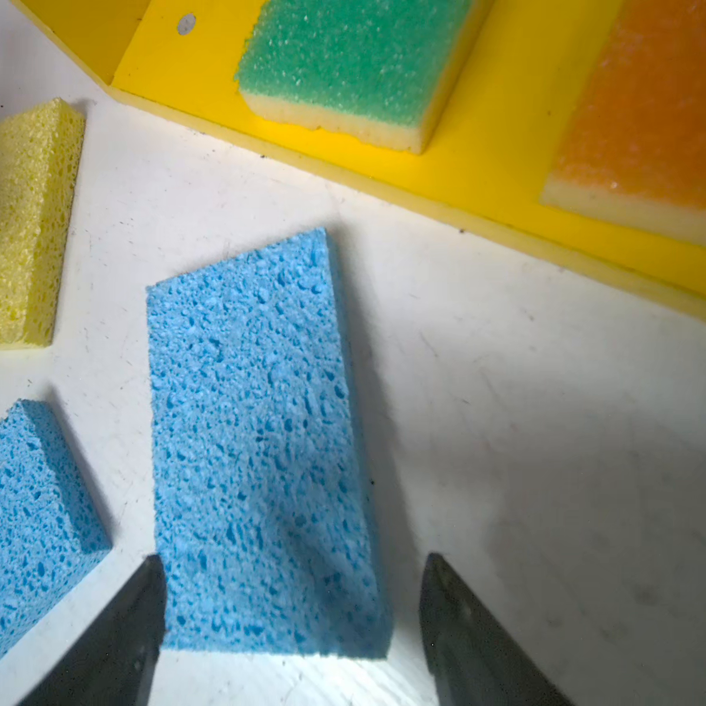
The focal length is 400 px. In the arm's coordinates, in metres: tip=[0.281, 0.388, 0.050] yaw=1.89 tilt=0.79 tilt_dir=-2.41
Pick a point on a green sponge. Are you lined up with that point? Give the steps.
Green sponge: pixel (353, 67)
Spot straight below the gripper: (320, 552)
Error right in the image ≈ 0.021 m
Error up in the image ≈ 0.131 m
Image right, in the arm's axes = (cos(yaw), sin(yaw)) = (cos(1.89), sin(1.89)) = (-0.314, 0.949)
Image up, in the arm's axes = (-sin(yaw), cos(yaw)) = (-0.949, -0.314)
Move = error right × image right + error up × image up = 0.021 × (-0.314, 0.949) + 0.131 × (-0.949, -0.314) = (-0.131, -0.021) m
Goal = tip + move = (0.281, 0.388) + (-0.131, -0.021) = (0.150, 0.367) m
Distance to move = √((-0.131)² + (-0.021)²) = 0.133 m
Lined up (within 0.02 m)? 0.133 ≥ 0.02, so no
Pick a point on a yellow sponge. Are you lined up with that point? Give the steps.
Yellow sponge: pixel (0, 277)
Spot straight below the gripper: (320, 552)
Error right in the image ≈ -0.164 m
Error up in the image ≈ 0.106 m
Image right, in the arm's axes = (cos(yaw), sin(yaw)) = (cos(1.89), sin(1.89)) = (-0.314, 0.949)
Image up, in the arm's axes = (-sin(yaw), cos(yaw)) = (-0.949, -0.314)
Move = error right × image right + error up × image up = -0.164 × (-0.314, 0.949) + 0.106 × (-0.949, -0.314) = (-0.049, -0.189) m
Goal = tip + move = (0.281, 0.388) + (-0.049, -0.189) = (0.232, 0.199) m
Distance to move = √((-0.049)² + (-0.189)²) = 0.195 m
Lined up (within 0.02 m)? 0.195 ≥ 0.02, so no
